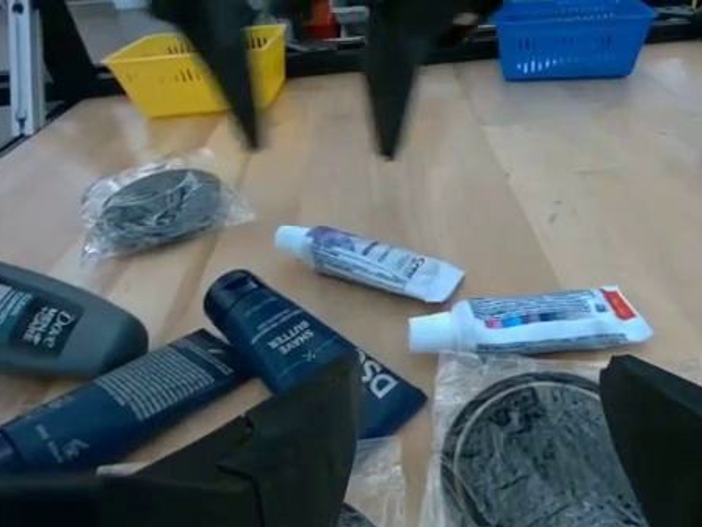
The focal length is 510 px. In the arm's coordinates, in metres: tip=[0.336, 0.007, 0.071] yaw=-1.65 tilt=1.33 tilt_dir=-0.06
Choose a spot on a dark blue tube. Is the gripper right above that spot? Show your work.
Dark blue tube: at (91, 425)
Spot straight below the gripper: below the picture
Gap right in the picture ~ -0.136 m
Gap up in the picture ~ 0.041 m
Picture right, in the arm's axes = (cos(yaw), sin(yaw)) = (cos(-1.65), sin(-1.65)) = (-0.079, -0.997)
Picture up, in the arm's axes = (-sin(yaw), cos(yaw)) = (0.997, -0.079)
Move = gap right * picture right + gap up * picture up = -0.136 * (-0.079, -0.997) + 0.041 * (0.997, -0.079) = (0.052, 0.132) m
Target = tip + move = (0.336, 0.007) + (0.052, 0.132) = (0.388, 0.139) m
Length of the move = sqrt(0.052**2 + 0.132**2) = 0.142 m
Lined up (within 0.02 m)? 0.142 >= 0.02, so no
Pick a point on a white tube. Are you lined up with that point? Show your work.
White tube: at (350, 258)
Spot straight below the gripper: below the picture
Gap right in the picture ~ -0.054 m
Gap up in the picture ~ 0.142 m
Picture right, in the arm's axes = (cos(yaw), sin(yaw)) = (cos(-1.65), sin(-1.65)) = (-0.079, -0.997)
Picture up, in the arm's axes = (-sin(yaw), cos(yaw)) = (0.997, -0.079)
Move = gap right * picture right + gap up * picture up = -0.054 * (-0.079, -0.997) + 0.142 * (0.997, -0.079) = (0.146, 0.043) m
Target = tip + move = (0.336, 0.007) + (0.146, 0.043) = (0.482, 0.050) m
Length of the move = sqrt(0.146**2 + 0.043**2) = 0.152 m
Lined up (within 0.02 m)? 0.152 >= 0.02, so no
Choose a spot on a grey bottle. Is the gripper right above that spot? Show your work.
Grey bottle: at (18, 322)
Spot straight below the gripper: below the picture
Gap right in the picture ~ -0.188 m
Gap up in the picture ~ 0.087 m
Picture right, in the arm's axes = (cos(yaw), sin(yaw)) = (cos(-1.65), sin(-1.65)) = (-0.079, -0.997)
Picture up, in the arm's axes = (-sin(yaw), cos(yaw)) = (0.997, -0.079)
Move = gap right * picture right + gap up * picture up = -0.188 * (-0.079, -0.997) + 0.087 * (0.997, -0.079) = (0.102, 0.181) m
Target = tip + move = (0.336, 0.007) + (0.102, 0.181) = (0.438, 0.188) m
Length of the move = sqrt(0.102**2 + 0.181**2) = 0.208 m
Lined up (within 0.02 m)? 0.208 >= 0.02, so no
